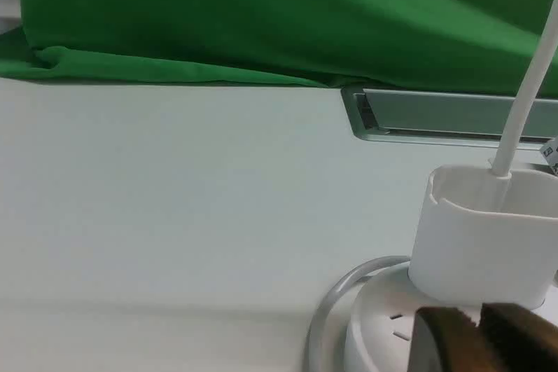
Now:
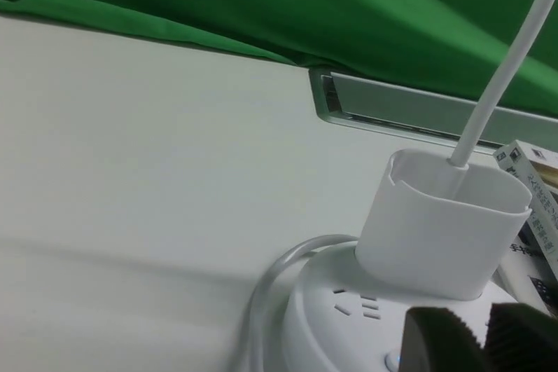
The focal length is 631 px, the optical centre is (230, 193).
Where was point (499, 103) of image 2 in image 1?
[538, 95]
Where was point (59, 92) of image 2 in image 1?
[103, 150]
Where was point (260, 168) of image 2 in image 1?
[304, 197]
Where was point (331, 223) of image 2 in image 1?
[381, 244]
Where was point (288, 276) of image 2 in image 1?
[343, 306]
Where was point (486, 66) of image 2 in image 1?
[520, 60]
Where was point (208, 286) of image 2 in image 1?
[266, 324]
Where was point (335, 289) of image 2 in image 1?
[392, 315]
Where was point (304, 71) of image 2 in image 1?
[336, 91]
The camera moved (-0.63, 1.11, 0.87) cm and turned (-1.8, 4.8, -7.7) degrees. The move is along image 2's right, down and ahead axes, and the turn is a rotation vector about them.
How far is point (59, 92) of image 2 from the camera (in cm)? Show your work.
In image 1: (103, 150)
Lens distortion: small
With the camera's turn undone = (103, 150) rotated by (1.8, -4.8, 7.7) degrees = (55, 108)
Disparity in y = 108 - 92 = 16 px
Pixels from centre = 108 - 193 = -85 px
Depth = (focal length * move down - pixels from centre * move ahead) / disparity = (631 * 1.11 - (-85) * 0.87) / 16 = (700.41 - (-73.95)) / 16 = 774.36 / 16 = 48.4 cm
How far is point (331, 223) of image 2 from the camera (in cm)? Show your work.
In image 1: (381, 244)
Lens distortion: small
With the camera's turn undone = (381, 244) rotated by (1.8, -4.8, 7.7) degrees = (319, 239)
Disparity in y = 239 - 223 = 16 px
Pixels from centre = 239 - 193 = 46 px
Depth = (focal length * move down - pixels from centre * move ahead) / disparity = (631 * 1.11 - 46 * 0.87) / 16 = (700.41 - 40.02) / 16 = 660.39 / 16 = 41.3 cm
